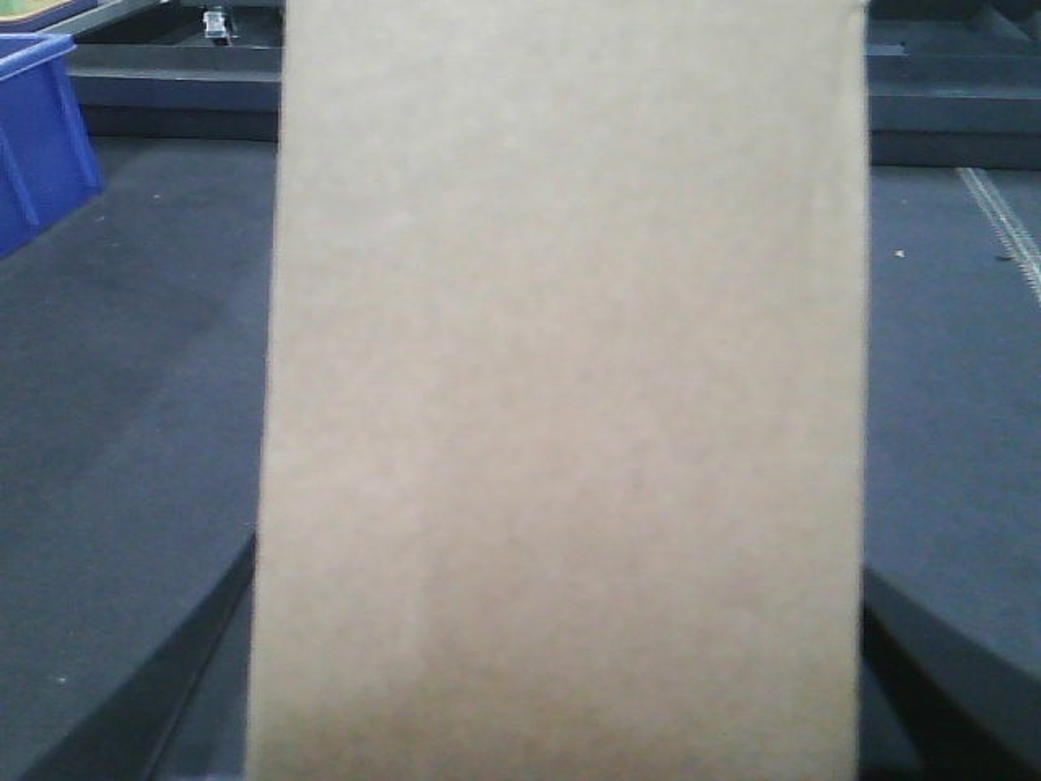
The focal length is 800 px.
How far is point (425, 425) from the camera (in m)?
0.075
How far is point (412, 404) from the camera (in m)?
0.075
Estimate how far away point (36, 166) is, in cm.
84.6
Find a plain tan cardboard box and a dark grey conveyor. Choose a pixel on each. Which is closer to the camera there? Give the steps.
Plain tan cardboard box: at (561, 375), depth ≈ 7.4 cm
Dark grey conveyor: at (130, 407), depth ≈ 62.5 cm
Compare the depths: 7.4 < 62.5
Closer to the camera: plain tan cardboard box
